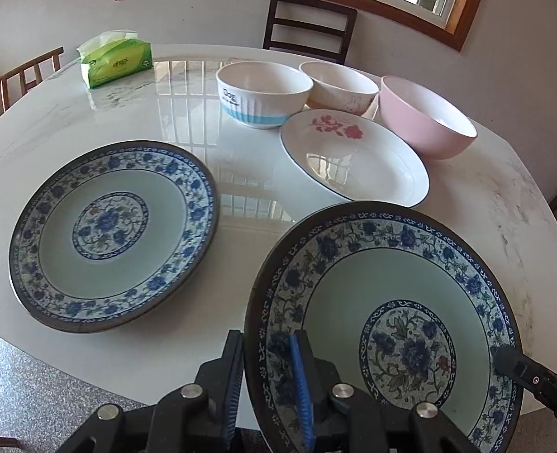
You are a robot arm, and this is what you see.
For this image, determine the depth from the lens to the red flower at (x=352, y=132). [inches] 13.4 inches
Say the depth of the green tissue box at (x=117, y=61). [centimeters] 37.9 centimeters
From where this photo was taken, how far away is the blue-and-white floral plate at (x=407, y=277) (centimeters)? 17.6 centimeters
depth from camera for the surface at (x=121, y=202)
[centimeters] 21.6 centimeters
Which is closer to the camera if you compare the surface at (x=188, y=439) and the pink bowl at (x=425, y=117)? The surface at (x=188, y=439)
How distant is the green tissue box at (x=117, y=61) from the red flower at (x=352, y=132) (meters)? 0.425 meters
